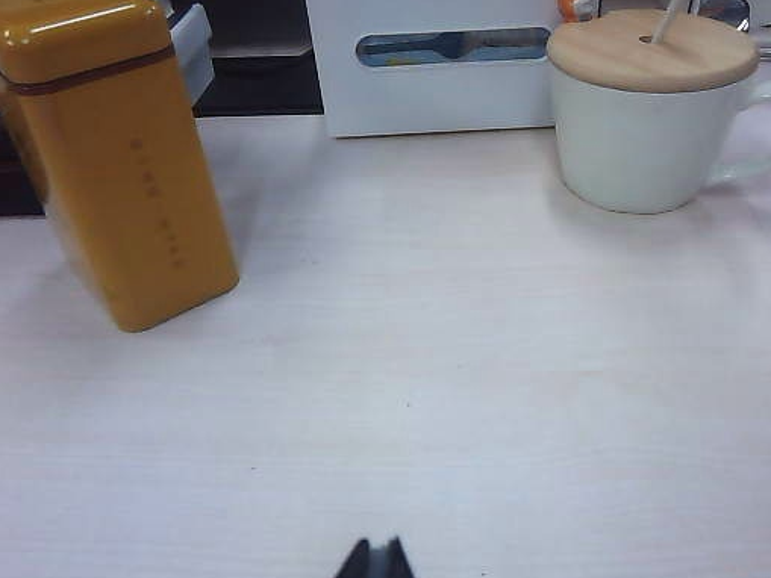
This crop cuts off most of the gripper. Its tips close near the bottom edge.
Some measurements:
fingertip plane to the lidded white mug @ (661, 111): 0.255m.
the lidded white mug @ (661, 111) left/right of gripper: Right.
